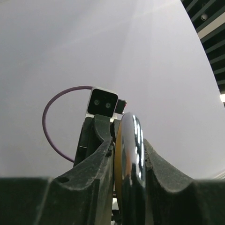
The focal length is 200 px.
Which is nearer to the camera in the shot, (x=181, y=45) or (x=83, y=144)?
(x=83, y=144)

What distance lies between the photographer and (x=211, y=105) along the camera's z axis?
2.788 feet

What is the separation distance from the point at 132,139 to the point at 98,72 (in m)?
0.727

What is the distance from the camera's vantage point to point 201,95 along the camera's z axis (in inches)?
33.15

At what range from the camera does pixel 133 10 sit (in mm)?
821

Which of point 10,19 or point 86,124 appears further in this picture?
point 10,19

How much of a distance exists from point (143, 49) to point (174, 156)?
468 mm

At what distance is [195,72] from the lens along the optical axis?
2.732 ft

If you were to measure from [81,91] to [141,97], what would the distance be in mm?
242

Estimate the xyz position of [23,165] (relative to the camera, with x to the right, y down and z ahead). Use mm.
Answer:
(-341, 203, 806)

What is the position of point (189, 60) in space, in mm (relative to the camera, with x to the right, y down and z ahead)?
(325, -220, 828)

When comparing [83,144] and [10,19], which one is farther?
[10,19]

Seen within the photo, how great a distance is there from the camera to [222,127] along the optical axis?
863 millimetres

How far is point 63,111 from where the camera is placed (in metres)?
0.816

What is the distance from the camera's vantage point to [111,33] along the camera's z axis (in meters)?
0.818

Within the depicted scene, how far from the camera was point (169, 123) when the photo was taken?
841 mm

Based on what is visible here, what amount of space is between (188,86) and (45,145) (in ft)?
2.060
